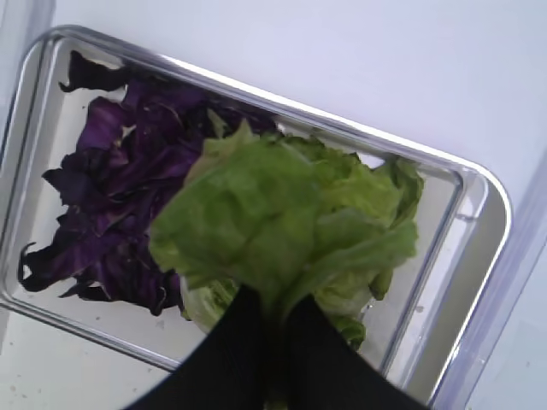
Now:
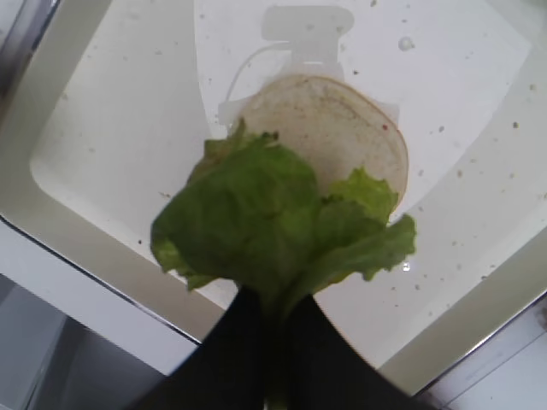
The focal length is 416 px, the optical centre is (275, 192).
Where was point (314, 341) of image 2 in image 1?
on the gripper
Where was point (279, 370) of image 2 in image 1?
on the gripper
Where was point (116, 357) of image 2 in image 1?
out of view
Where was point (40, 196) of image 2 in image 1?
out of view
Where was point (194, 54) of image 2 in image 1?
out of view
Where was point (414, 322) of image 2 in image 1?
out of view
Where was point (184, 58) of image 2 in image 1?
out of view
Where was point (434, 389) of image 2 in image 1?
out of view
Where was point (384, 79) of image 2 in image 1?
out of view
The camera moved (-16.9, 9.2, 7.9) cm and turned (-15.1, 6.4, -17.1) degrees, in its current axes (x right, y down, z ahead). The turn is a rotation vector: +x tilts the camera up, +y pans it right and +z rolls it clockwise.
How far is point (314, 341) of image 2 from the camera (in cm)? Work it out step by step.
Same point in image 1: it moves with the camera, so can't triangulate
Depth ~ 8.2 cm
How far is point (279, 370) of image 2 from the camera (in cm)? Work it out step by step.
Same point in image 1: it moves with the camera, so can't triangulate
Depth ~ 10.1 cm
